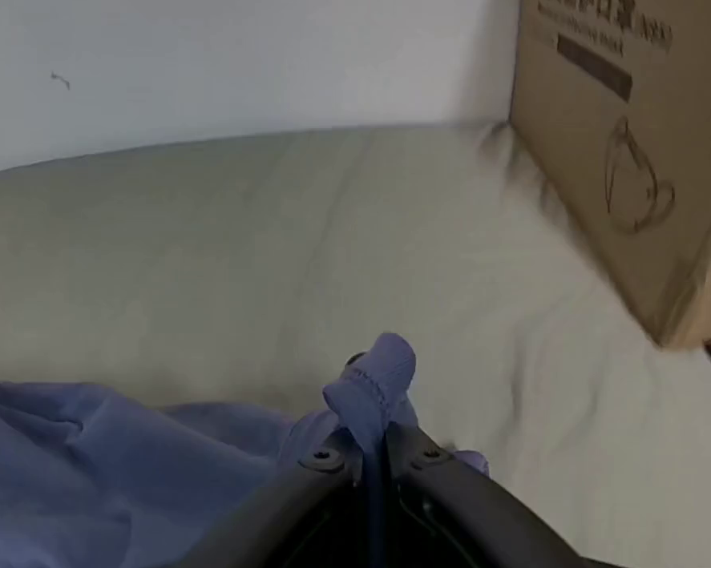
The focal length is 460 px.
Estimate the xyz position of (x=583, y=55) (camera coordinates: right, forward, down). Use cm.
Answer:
(30.3, 50.3, -29.9)

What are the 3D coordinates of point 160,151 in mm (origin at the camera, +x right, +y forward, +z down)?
(-385, 817, -250)

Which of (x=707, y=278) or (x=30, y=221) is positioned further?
(x=30, y=221)

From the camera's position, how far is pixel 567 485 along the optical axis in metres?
0.316

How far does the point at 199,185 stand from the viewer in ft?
2.298

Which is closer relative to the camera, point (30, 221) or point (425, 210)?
point (425, 210)

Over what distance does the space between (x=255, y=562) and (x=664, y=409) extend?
426 mm

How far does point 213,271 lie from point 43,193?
492 mm

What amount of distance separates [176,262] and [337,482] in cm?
52.8

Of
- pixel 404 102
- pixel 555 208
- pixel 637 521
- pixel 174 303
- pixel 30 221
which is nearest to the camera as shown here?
pixel 637 521

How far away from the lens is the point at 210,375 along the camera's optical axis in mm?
424

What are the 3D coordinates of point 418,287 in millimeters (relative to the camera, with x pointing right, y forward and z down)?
(70, 499, 4)

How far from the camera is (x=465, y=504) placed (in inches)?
2.80

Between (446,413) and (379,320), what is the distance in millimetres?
126

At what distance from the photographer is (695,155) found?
1.067 ft

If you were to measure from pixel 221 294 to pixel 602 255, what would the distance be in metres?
0.466

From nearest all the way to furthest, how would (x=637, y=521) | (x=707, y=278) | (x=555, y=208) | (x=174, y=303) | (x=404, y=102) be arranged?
1. (x=637, y=521)
2. (x=707, y=278)
3. (x=174, y=303)
4. (x=555, y=208)
5. (x=404, y=102)

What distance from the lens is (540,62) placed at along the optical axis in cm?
64.4

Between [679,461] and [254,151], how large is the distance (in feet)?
2.524

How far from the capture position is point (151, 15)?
2.278 feet

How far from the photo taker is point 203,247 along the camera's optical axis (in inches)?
22.60

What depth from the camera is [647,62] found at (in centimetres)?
36.9

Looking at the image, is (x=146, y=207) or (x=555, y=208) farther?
(x=146, y=207)
